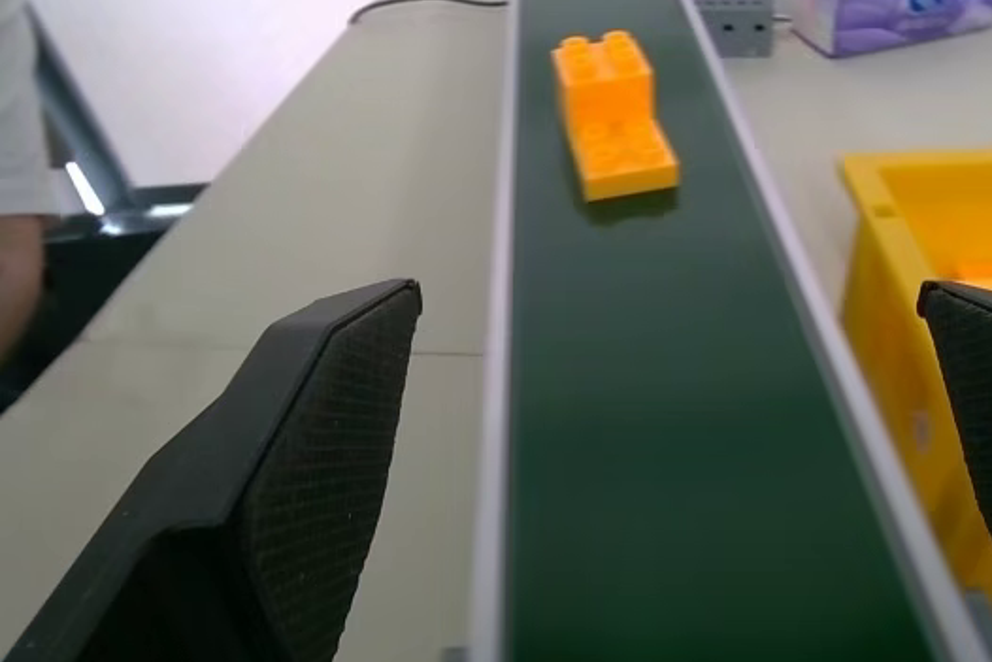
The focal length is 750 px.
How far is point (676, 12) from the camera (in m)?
0.38
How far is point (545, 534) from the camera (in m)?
0.15
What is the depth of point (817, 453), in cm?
16.1
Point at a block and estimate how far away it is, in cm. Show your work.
Position in the image: (615, 115)
Edge pixels: (562, 128), (655, 104)
Size in pixels = √((655 − 562)² + (128 − 104)²) = 96 px
Physical size ≈ 3.4 cm
Distance from the camera = focal length × physical size ÷ size in pixels = 750 × 3.4 ÷ 96 = 26.6 cm
